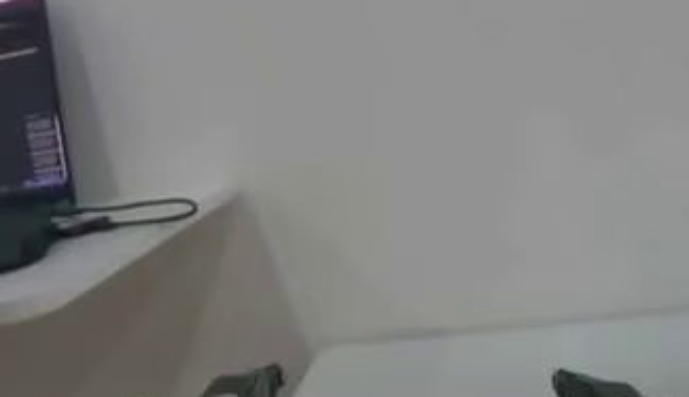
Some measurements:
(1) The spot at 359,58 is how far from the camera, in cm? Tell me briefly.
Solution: The spot at 359,58 appears at a camera distance of 73.6 centimetres.
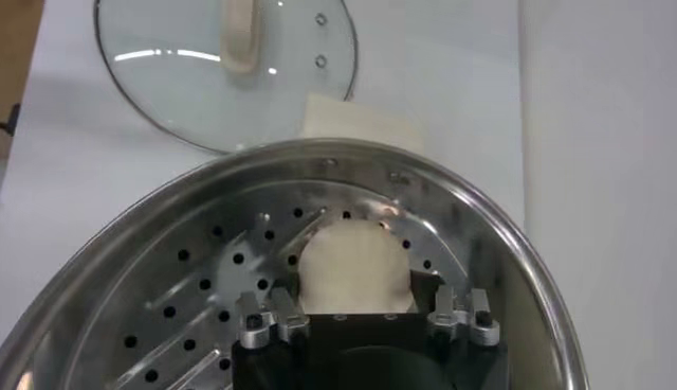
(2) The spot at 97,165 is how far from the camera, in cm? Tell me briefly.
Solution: The spot at 97,165 appears at a camera distance of 34.3 centimetres.
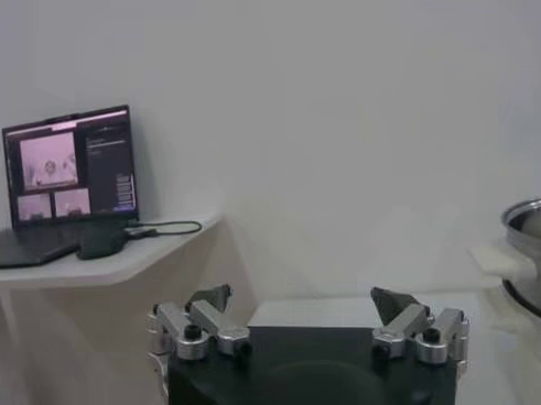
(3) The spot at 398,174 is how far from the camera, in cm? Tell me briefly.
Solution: The spot at 398,174 appears at a camera distance of 68.5 centimetres.
